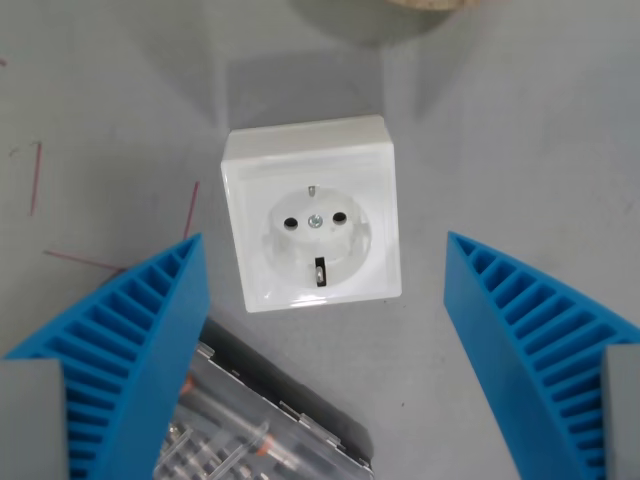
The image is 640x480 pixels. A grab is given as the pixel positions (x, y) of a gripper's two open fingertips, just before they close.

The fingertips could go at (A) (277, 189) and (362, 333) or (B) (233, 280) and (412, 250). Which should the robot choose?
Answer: B

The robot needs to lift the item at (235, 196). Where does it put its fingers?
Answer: [[213, 219], [417, 197]]

